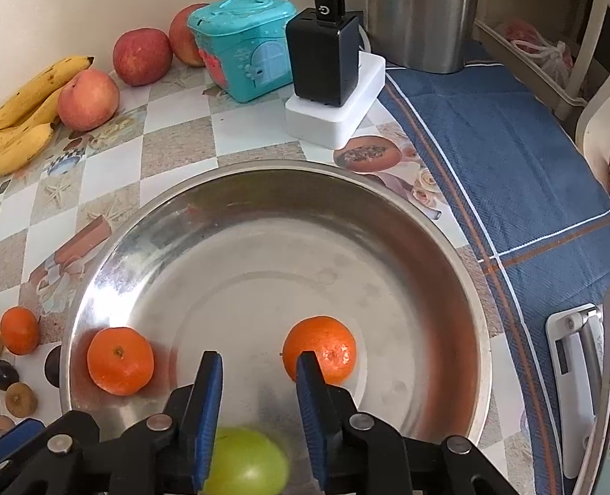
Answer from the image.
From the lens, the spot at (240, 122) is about 0.268 meters away.
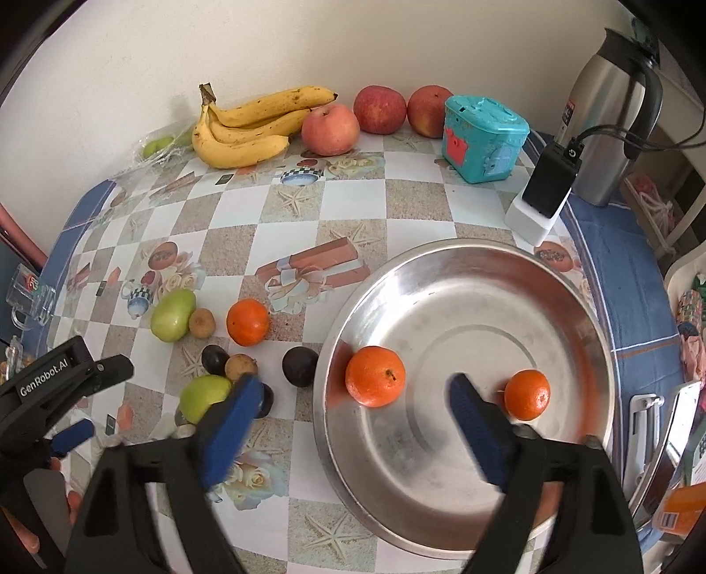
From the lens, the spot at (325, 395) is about 0.160 meters away.
